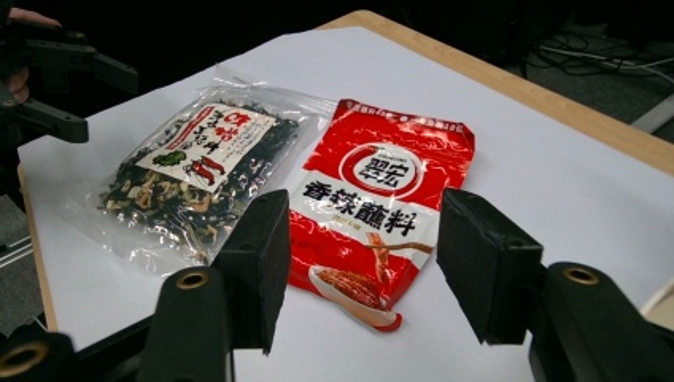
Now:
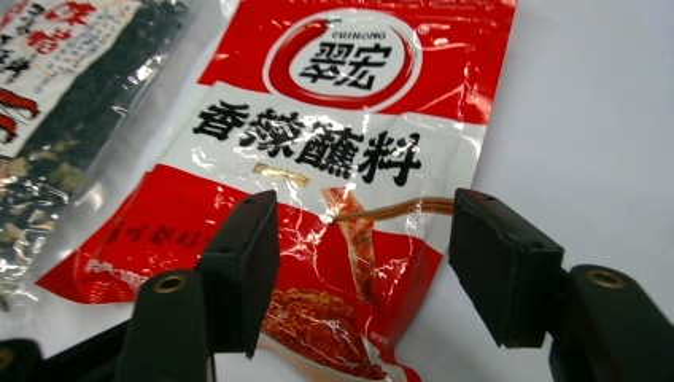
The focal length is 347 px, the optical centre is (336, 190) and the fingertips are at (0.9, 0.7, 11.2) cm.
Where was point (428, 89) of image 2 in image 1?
[424, 192]
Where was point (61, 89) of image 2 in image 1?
[235, 162]
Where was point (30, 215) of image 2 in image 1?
[218, 223]
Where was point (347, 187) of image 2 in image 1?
[378, 233]
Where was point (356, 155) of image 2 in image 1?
[384, 219]
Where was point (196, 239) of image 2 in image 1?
[306, 245]
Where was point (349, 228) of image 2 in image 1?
[377, 251]
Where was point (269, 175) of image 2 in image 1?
[341, 222]
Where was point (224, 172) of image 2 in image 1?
[318, 217]
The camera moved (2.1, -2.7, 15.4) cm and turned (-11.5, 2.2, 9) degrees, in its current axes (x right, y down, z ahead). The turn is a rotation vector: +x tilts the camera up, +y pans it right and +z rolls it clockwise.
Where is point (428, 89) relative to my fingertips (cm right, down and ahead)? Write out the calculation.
Match in image 1: (424, 192)
Lens distortion: small
Without the rotation = (424, 192) rotated by (11.5, -2.2, -9) degrees = (406, 109)
Shift in x = 406 - 428 = -22 px
Pixels from centre = 406 - 336 = 70 px
Depth = (focal length * move right - pixels from centre * move ahead) / shift = (347 * 2.1 - 70 * 15.4) / (-22) = (728.7 - 1078) / (-22) = -349.3 / (-22) = 15.9 cm
Right of the camera = (x - centre x) * depth / focal length = (428 - 336) * 15.9 / 347 = 4.2 cm
Down from the camera = (y - centre y) * depth / focal length = (89 - 190) * 15.9 / 347 = -4.6 cm
From the fingertips = (right, down, depth) - fingertips = (4.2, -4.6, 15.9) - (0.9, 0.7, 11.2) = (3.3, -5.3, 4.7) cm
Between the fingers? no
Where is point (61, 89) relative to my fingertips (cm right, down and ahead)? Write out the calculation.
Match in image 1: (235, 162)
Lens distortion: small
Without the rotation = (235, 162) rotated by (11.5, -2.2, -9) degrees = (208, 108)
Shift in x = 208 - 61 = 147 px
Pixels from centre = 208 - 336 = -128 px
Depth = (focal length * move right - pixels from centre * move ahead) / shift = (347 * 2.1 - (-128) * 15.4) / 147 = (728.7 - (-1971.2)) / 147 = 2699.9 / 147 = 18.4 cm
Right of the camera ≈ -14.8 cm
Down from the camera ≈ -5.4 cm
From the fingertips = (right, down, depth) - fingertips = (-14.8, -5.4, 18.4) - (0.9, 0.7, 11.2) = (-15.7, -6.1, 7.2) cm
Between the fingers? no
